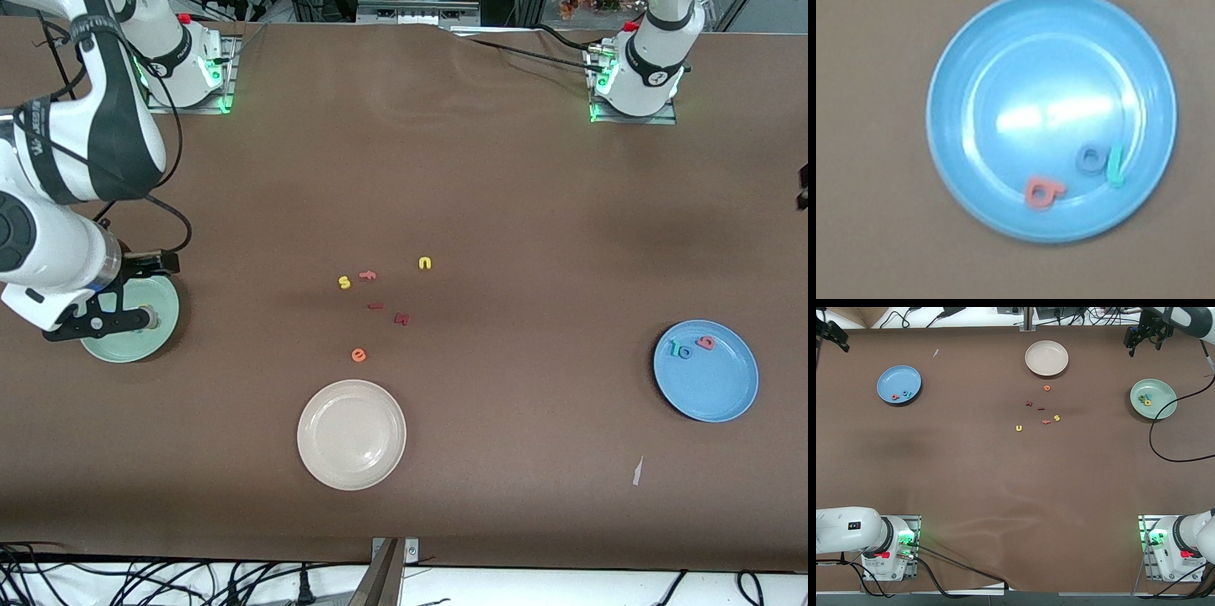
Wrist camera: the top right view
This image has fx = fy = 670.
Along the camera's viewing axis, the blue plate near (1017, 82) is 21.4 inches out.
Side to side, the width of the blue plate near (1017, 82) is about 7.8 inches.
